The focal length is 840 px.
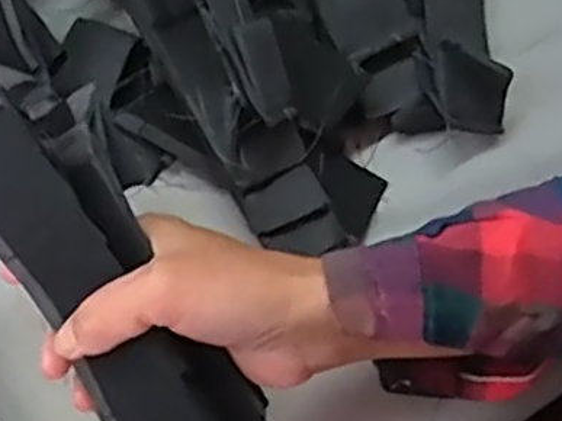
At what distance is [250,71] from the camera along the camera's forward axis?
41.2 centimetres

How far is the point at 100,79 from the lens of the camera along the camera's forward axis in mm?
451

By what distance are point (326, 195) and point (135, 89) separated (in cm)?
11.9

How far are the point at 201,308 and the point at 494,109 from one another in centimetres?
21.9

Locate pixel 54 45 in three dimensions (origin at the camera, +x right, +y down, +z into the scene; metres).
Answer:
(-0.128, -0.093, 0.467)

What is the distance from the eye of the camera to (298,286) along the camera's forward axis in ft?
1.111

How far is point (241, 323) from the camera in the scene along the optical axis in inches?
13.13

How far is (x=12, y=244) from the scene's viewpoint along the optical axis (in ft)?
1.157

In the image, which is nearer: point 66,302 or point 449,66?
point 66,302

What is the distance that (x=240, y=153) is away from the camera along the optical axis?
0.435 meters

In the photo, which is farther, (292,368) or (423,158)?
(423,158)

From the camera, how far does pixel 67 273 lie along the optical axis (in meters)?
0.354

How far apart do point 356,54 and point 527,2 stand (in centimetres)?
11.4

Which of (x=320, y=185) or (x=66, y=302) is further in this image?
(x=320, y=185)

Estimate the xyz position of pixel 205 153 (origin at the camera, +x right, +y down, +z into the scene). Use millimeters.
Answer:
(-41, -31, 454)

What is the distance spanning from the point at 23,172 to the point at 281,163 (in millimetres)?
147

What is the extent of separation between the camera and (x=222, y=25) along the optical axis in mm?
411

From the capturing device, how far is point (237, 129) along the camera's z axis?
42.9 centimetres

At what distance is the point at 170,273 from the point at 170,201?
139 millimetres

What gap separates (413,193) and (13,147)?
22.6cm

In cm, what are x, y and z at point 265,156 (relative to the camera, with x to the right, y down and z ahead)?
(-0.9, -2.9, 44.1)
